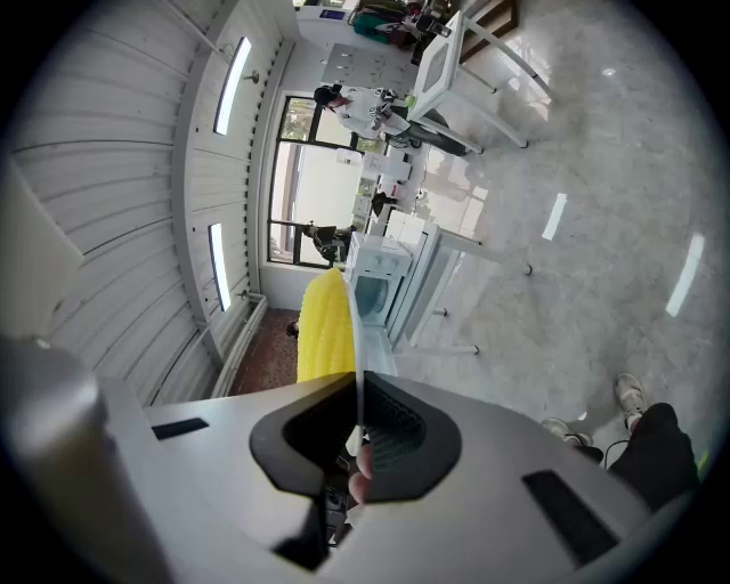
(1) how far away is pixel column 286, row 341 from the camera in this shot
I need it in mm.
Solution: 3512 millimeters.
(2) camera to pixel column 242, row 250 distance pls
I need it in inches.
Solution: 123.7 inches.
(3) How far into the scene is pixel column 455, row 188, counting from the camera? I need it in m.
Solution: 1.597 meters.
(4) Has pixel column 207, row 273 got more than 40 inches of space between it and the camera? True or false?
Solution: True.
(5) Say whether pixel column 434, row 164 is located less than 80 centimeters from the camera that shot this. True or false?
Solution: False.
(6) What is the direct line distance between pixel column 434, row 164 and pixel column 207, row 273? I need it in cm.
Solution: 365.4 centimeters.
